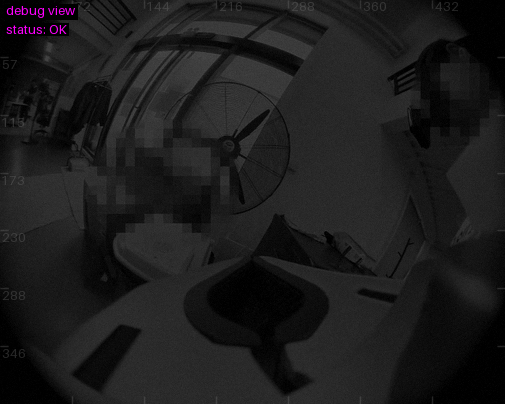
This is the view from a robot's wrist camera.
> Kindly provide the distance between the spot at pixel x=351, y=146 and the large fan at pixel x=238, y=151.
approximately 1122 mm
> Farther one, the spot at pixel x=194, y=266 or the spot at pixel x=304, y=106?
the spot at pixel x=304, y=106
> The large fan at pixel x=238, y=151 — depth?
approximately 651 mm
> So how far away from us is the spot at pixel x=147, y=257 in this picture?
approximately 311 mm
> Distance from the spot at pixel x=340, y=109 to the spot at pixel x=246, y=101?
approximately 1028 mm
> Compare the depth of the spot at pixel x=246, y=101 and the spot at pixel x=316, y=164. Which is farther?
the spot at pixel x=316, y=164
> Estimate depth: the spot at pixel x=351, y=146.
approximately 916 mm
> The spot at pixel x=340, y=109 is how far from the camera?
approximately 849 mm
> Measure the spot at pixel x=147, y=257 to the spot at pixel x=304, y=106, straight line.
approximately 1453 mm
